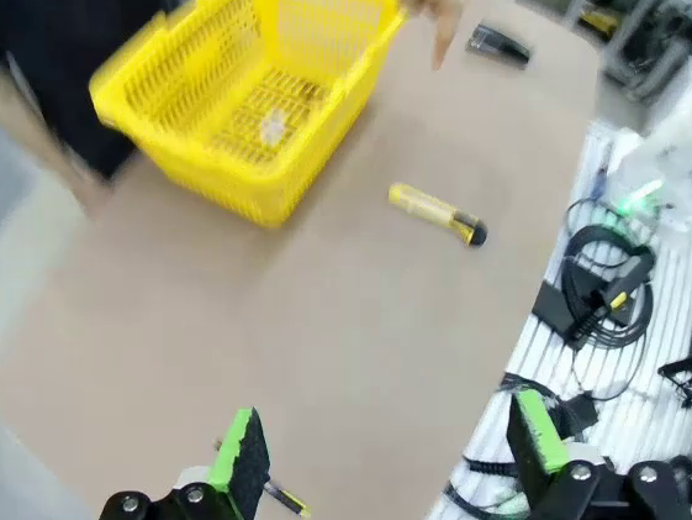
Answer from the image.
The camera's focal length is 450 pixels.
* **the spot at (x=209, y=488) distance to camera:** 95 millimetres
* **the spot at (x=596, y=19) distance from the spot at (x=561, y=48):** 1717 millimetres
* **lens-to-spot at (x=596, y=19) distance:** 1915 millimetres
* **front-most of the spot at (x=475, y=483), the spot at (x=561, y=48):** the spot at (x=475, y=483)
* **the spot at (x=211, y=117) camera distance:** 622 millimetres
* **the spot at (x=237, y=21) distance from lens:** 568 millimetres
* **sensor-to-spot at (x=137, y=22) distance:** 567 millimetres
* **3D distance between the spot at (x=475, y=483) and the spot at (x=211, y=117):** 675 millimetres
